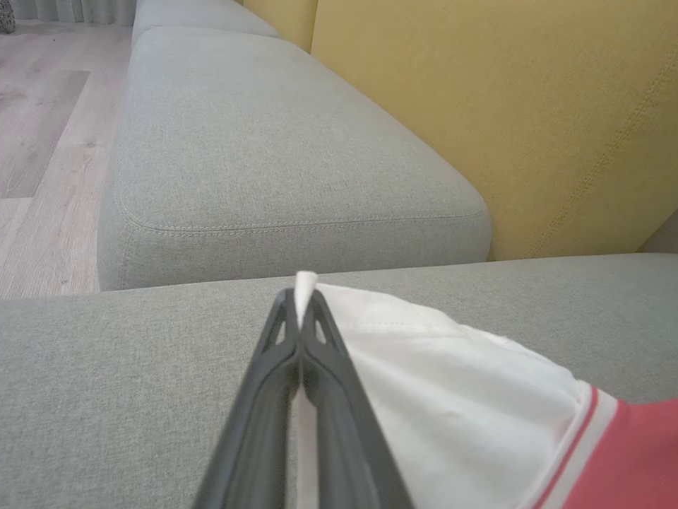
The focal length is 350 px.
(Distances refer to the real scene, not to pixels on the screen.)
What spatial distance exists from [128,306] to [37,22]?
3.333 meters

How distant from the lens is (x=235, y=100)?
58.3 cm

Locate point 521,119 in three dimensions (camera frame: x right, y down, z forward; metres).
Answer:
(0.277, -0.205, 0.564)

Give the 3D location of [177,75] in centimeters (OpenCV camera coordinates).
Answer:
(-31.7, -35.5, 65.8)

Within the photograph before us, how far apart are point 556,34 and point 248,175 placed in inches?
18.47

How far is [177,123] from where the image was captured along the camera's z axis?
487 millimetres

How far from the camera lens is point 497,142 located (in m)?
0.601

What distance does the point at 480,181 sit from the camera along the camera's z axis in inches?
25.04

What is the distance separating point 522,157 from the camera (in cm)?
56.7

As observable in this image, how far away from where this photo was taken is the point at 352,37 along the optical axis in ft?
3.234

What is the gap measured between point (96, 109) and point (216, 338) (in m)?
1.537

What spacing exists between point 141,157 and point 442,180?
0.426 meters

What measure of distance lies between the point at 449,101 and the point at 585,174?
0.286 m

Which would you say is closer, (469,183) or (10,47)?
(469,183)

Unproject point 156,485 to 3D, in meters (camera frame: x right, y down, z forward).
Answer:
(-0.083, 0.106, 0.143)

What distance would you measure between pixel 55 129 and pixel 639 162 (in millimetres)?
1559

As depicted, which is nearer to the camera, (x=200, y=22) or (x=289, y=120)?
(x=289, y=120)

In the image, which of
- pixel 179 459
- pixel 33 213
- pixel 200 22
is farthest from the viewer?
pixel 200 22

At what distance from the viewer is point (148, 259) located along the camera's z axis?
0.349 m

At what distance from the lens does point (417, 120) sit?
769 mm

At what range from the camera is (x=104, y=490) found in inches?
5.36

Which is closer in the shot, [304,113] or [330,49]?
[304,113]

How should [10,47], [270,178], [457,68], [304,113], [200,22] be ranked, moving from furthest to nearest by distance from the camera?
[10,47], [200,22], [457,68], [304,113], [270,178]
